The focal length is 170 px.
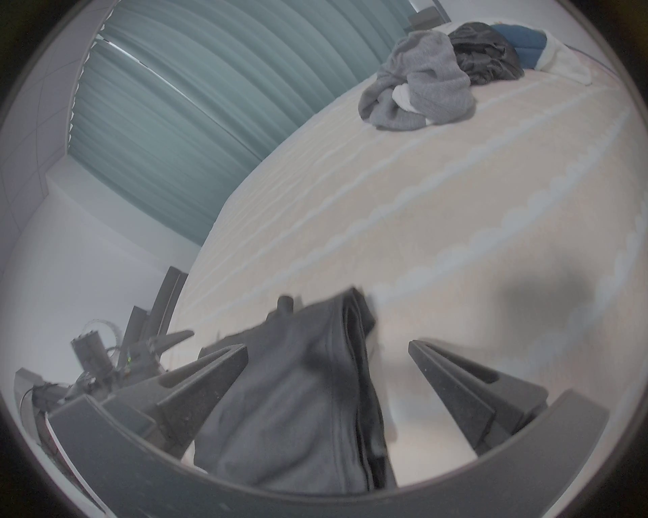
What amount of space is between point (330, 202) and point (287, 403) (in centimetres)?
21.9

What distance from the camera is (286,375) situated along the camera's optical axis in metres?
0.123

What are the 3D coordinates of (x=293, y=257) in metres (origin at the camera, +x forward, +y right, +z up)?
(0.218, -0.038, 0.003)

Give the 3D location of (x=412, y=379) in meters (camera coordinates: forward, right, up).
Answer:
(0.082, 0.051, -0.069)

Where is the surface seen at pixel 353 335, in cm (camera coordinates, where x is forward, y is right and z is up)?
(11.1, 2.0, -5.1)

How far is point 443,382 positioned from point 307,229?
0.207 metres

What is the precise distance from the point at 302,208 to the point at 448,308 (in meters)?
0.237

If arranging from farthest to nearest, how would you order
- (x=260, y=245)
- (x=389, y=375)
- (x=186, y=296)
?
1. (x=186, y=296)
2. (x=260, y=245)
3. (x=389, y=375)

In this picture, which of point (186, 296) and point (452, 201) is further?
point (186, 296)

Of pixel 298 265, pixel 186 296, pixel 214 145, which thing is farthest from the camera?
pixel 214 145

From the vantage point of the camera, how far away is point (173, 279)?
1749 millimetres

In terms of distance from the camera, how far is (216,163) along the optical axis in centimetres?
132.5

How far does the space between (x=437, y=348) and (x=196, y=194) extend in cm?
216.8

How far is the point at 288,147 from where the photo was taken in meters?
0.698

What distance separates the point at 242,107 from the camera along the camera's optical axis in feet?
3.208

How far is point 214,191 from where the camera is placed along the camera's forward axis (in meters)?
1.558

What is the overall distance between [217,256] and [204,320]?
0.237 meters

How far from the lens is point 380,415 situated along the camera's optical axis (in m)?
0.081

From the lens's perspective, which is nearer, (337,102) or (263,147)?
(337,102)

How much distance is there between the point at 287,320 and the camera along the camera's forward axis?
0.500 feet

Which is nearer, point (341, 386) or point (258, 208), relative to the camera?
point (341, 386)

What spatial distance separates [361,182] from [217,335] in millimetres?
327

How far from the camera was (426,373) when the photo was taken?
7.0 centimetres
